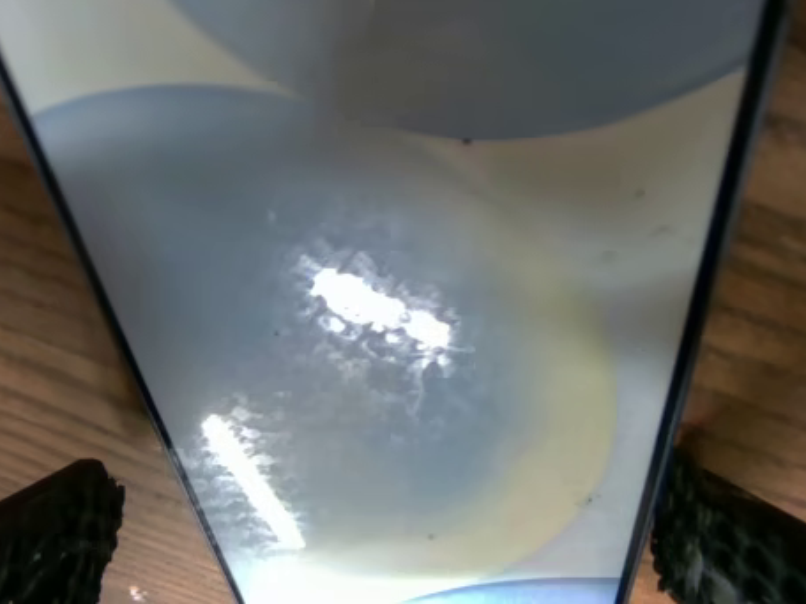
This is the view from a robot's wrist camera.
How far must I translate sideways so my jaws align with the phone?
That's 0.001 m right.
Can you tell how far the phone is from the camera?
Somewhere near 0.065 m.
